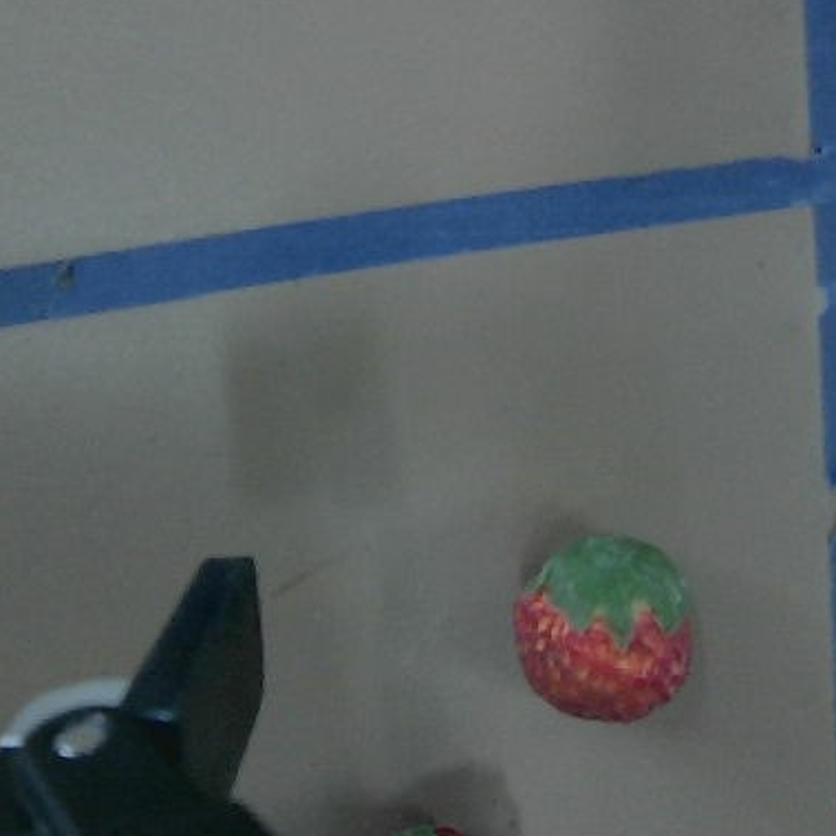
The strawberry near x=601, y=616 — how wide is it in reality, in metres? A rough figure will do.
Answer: 0.03 m
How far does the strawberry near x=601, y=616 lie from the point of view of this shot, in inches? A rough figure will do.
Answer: 7 in
